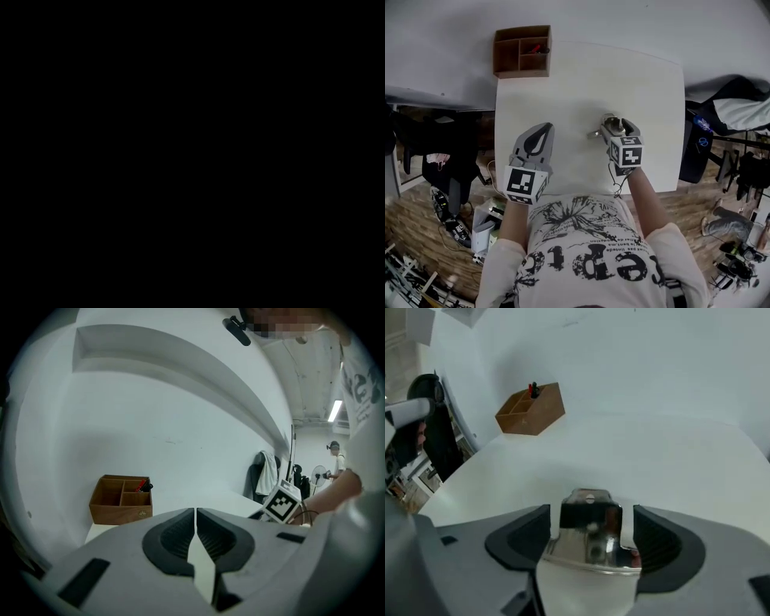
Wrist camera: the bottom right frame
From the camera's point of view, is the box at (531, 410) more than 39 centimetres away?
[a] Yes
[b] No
b
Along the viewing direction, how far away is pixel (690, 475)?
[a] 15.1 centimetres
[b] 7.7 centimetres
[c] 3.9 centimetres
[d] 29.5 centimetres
a
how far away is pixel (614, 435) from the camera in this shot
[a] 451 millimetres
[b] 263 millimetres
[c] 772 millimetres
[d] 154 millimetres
b
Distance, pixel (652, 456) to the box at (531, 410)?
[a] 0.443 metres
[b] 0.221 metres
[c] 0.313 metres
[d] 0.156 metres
c
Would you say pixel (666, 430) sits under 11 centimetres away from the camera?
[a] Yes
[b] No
b
